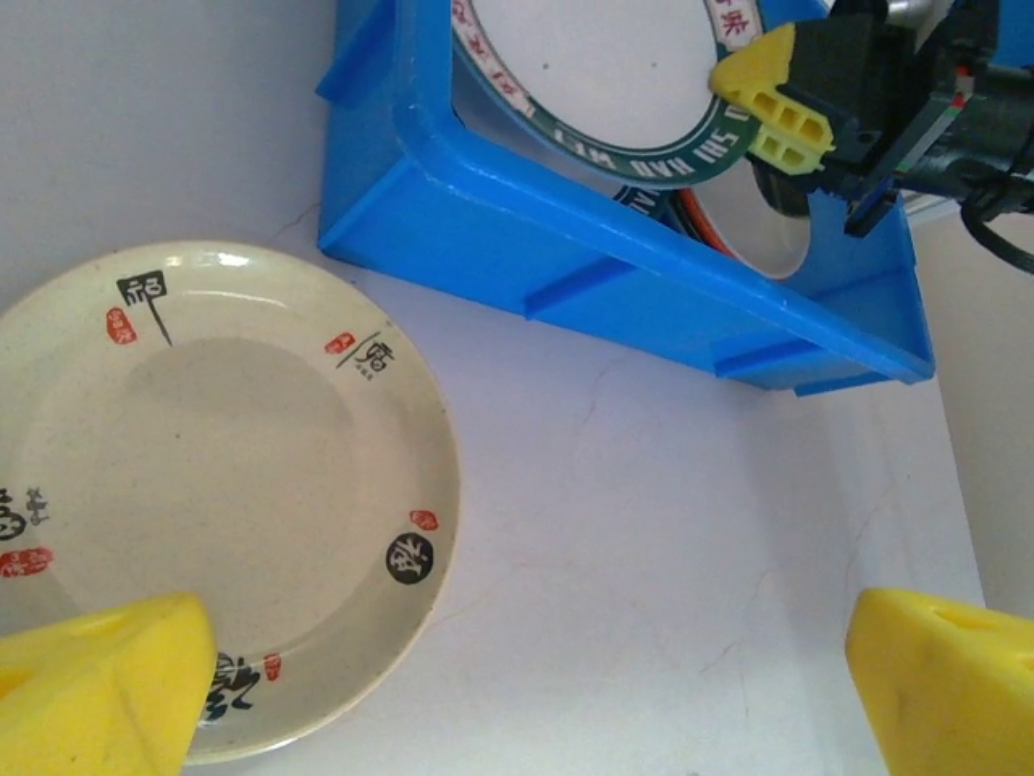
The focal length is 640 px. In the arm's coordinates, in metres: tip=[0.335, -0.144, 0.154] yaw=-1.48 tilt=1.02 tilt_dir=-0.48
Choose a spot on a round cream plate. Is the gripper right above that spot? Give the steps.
Round cream plate: at (223, 429)
Going straight down, the gripper lands at: (233, 621)
Gap right in the picture ~ -0.012 m
Gap up in the picture ~ 0.057 m
Picture right, in the arm's axes = (cos(yaw), sin(yaw)) = (cos(-1.48), sin(-1.48)) = (0.091, -0.996)
Picture up, in the arm's axes = (-sin(yaw), cos(yaw)) = (0.996, 0.091)
Move = gap right * picture right + gap up * picture up = -0.012 * (0.091, -0.996) + 0.057 * (0.996, 0.091) = (0.056, 0.017) m
Target = tip + move = (0.335, -0.144) + (0.056, 0.017) = (0.391, -0.127) m
Distance to move = sqrt(0.056**2 + 0.017**2) = 0.059 m
Lined up (within 0.02 m)? 0.059 >= 0.02, so no
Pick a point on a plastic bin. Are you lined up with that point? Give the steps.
Plastic bin: at (432, 206)
Going straight down, the gripper lands at: (233, 621)
Gap right in the picture ~ 0.022 m
Gap up in the picture ~ 0.121 m
Picture right, in the arm's axes = (cos(yaw), sin(yaw)) = (cos(-1.48), sin(-1.48)) = (0.091, -0.996)
Picture up, in the arm's axes = (-sin(yaw), cos(yaw)) = (0.996, 0.091)
Move = gap right * picture right + gap up * picture up = 0.022 * (0.091, -0.996) + 0.121 * (0.996, 0.091) = (0.123, -0.011) m
Target = tip + move = (0.335, -0.144) + (0.123, -0.011) = (0.458, -0.155) m
Distance to move = sqrt(0.123**2 + (-0.011)**2) = 0.123 m
Lined up (within 0.02 m)? 0.123 >= 0.02, so no
